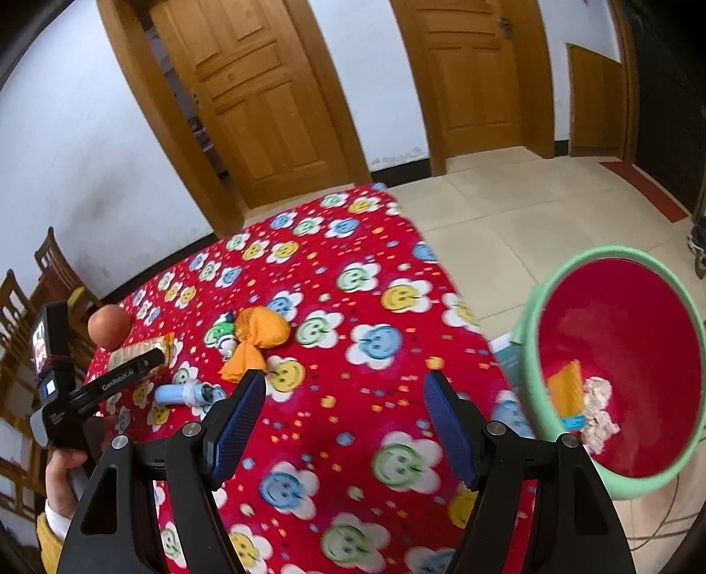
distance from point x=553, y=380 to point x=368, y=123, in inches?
52.5 inches
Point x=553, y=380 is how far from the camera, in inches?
12.1 inches
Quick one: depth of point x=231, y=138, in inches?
54.1 inches
